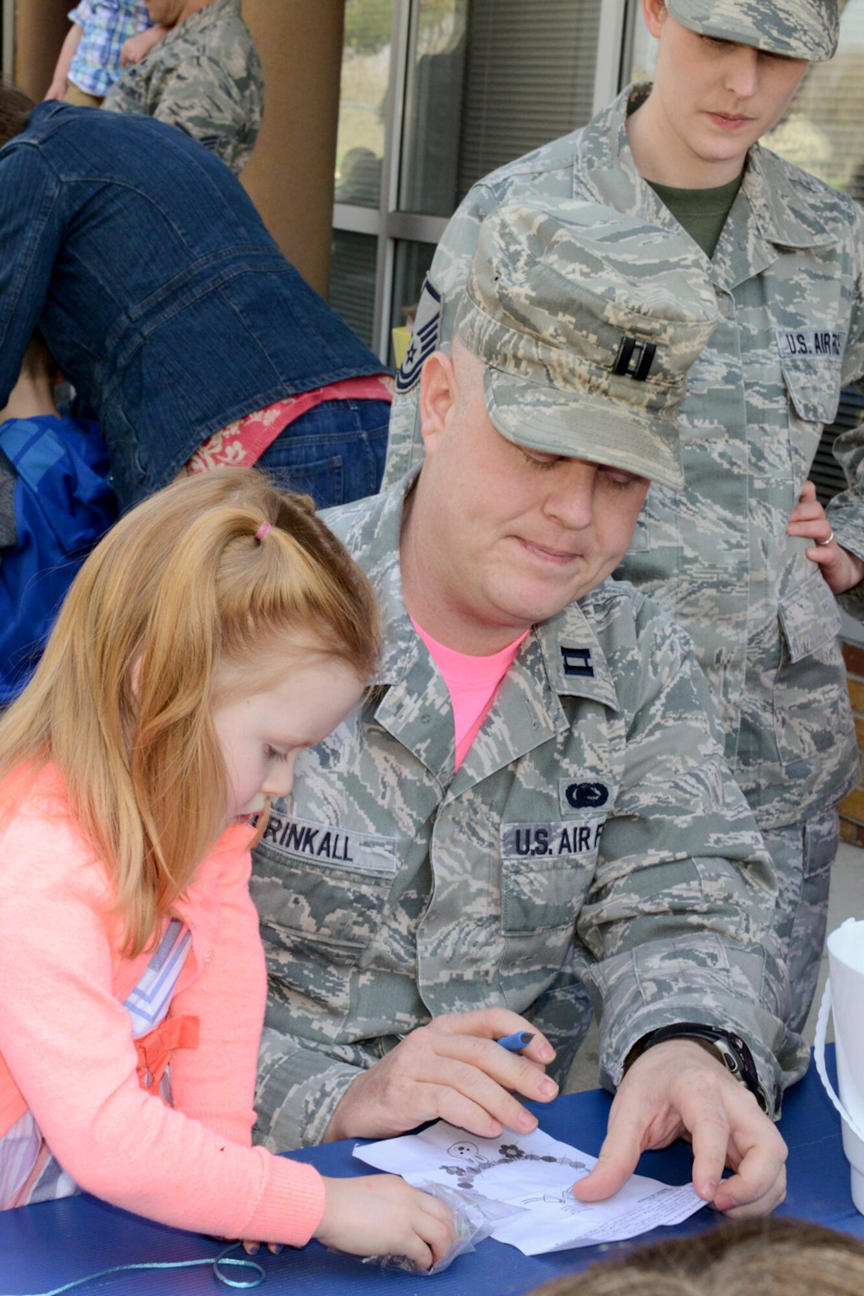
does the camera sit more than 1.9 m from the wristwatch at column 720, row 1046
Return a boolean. False
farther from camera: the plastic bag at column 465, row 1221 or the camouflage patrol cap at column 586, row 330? I'd go with the camouflage patrol cap.
